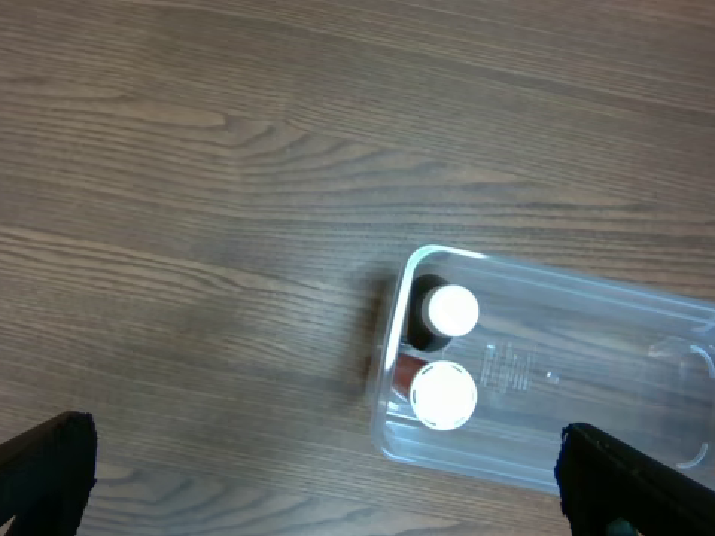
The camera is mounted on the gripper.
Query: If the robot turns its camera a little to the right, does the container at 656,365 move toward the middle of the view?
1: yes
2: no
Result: 1
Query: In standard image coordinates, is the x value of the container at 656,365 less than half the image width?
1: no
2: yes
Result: 1
